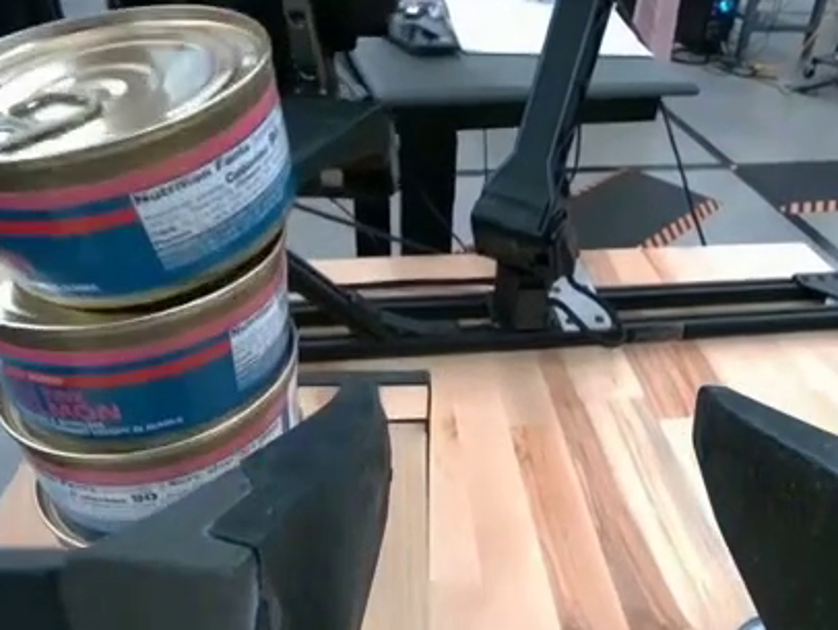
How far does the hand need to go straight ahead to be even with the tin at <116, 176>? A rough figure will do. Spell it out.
five centimetres
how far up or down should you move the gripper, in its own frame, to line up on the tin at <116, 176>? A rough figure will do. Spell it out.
up: three centimetres
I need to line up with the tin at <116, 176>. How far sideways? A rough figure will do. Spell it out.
left: nine centimetres
